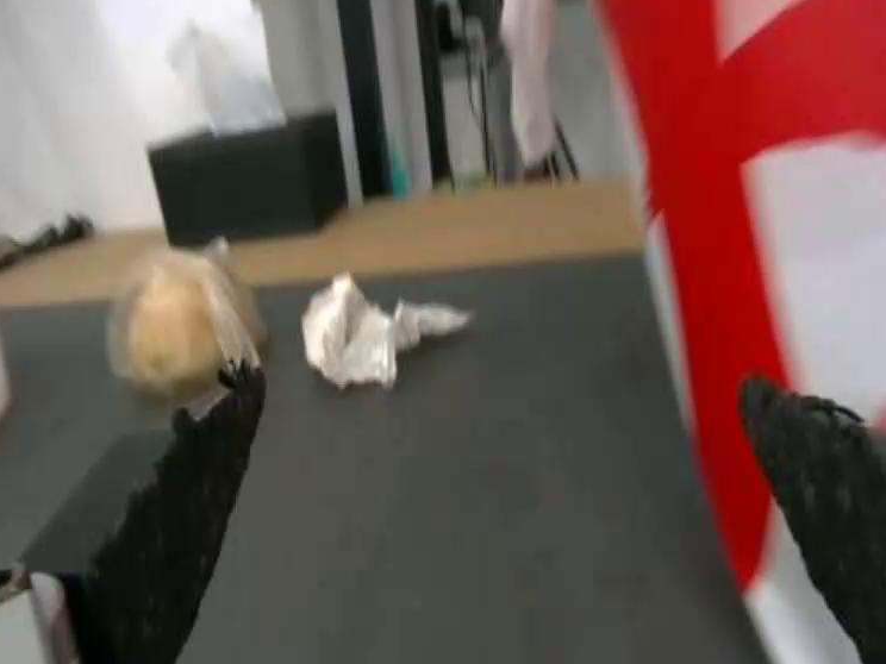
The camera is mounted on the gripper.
Measure the white tissue at (353,339) to the black tissue box at (261,182), straight line. Give it in m.
about 0.368 m

wondering how long the black tissue box at (261,182) is
Give it in m.
about 0.228 m

I'm trying to figure out if the white tissue at (353,339) or the black tissue box at (261,182) is closer to the camera. Which?
the white tissue

